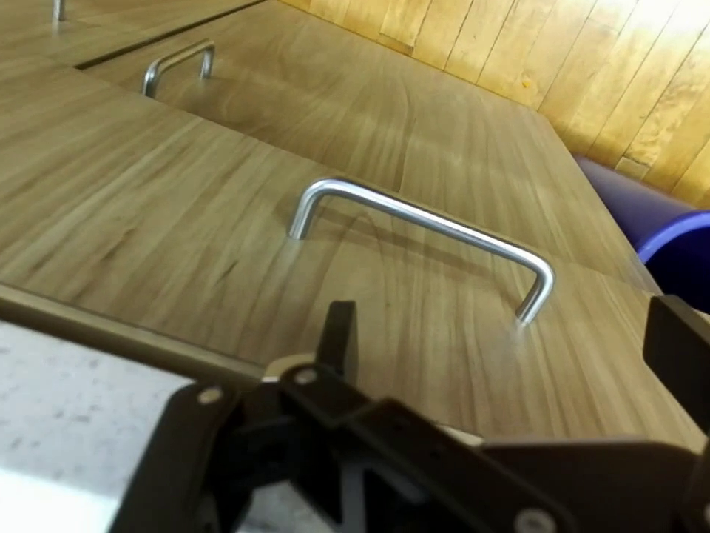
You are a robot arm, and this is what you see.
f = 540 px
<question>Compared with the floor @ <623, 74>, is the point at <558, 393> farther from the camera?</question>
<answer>No.</answer>
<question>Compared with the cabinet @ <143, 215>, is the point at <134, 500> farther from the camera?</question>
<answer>No.</answer>
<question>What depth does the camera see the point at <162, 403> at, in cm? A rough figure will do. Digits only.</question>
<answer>14</answer>
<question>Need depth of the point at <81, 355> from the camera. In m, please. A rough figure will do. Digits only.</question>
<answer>0.14</answer>
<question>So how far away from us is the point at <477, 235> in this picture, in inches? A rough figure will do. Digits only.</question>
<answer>8</answer>
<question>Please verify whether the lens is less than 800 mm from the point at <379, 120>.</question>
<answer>Yes.</answer>
